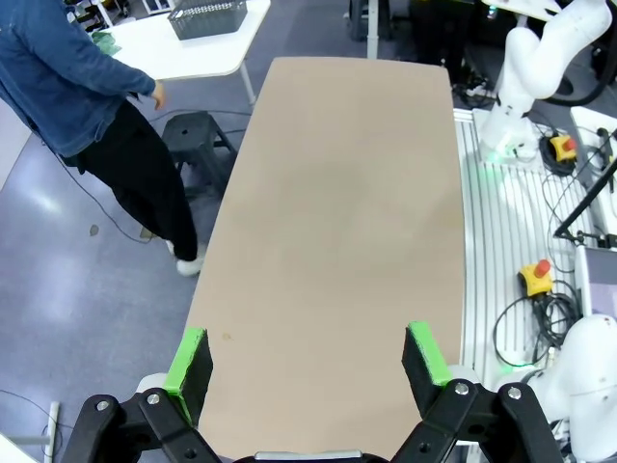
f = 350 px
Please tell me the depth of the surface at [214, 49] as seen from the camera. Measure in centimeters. In this image, the depth of the surface at [214, 49] is roughly 120.6 cm.
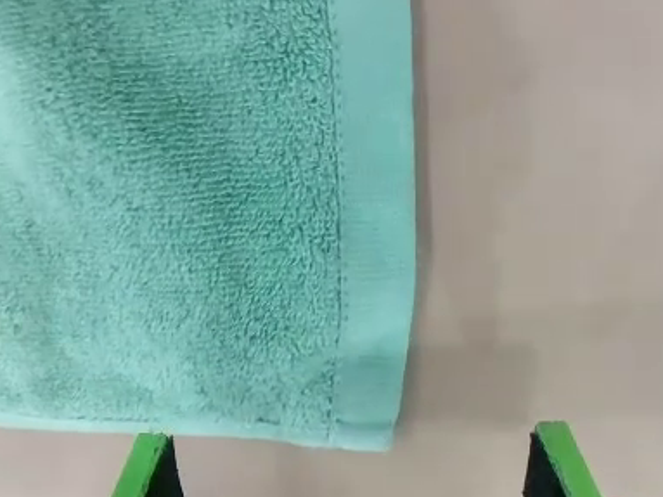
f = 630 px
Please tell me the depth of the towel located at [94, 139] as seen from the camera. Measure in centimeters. In this image, the depth of the towel located at [94, 139] is roughly 14.9 cm.
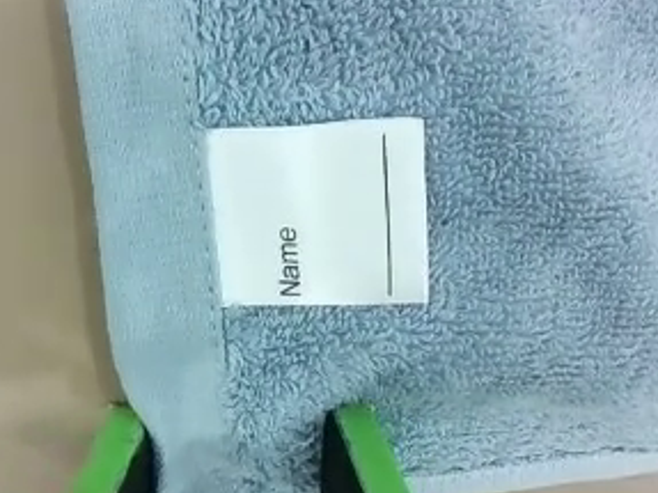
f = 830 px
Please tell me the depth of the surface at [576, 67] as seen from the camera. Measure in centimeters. In this image, the depth of the surface at [576, 67] is roughly 13.2 cm.
